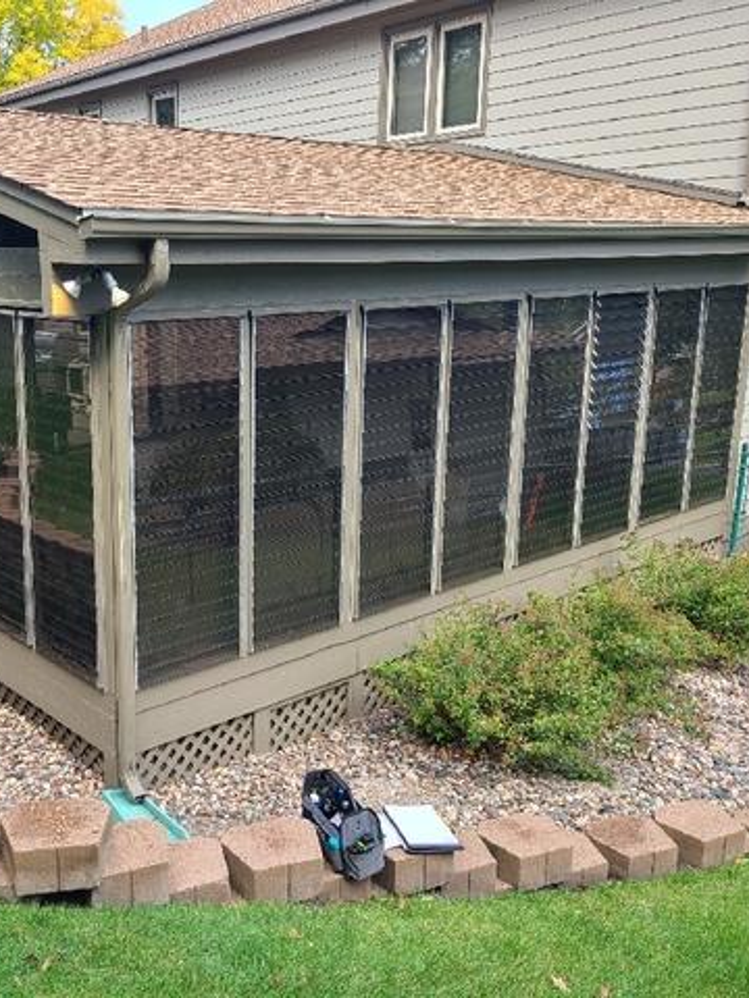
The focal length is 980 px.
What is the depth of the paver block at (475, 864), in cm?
415.6
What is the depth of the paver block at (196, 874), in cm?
381.2
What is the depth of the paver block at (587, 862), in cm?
430.9
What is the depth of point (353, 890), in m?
3.992
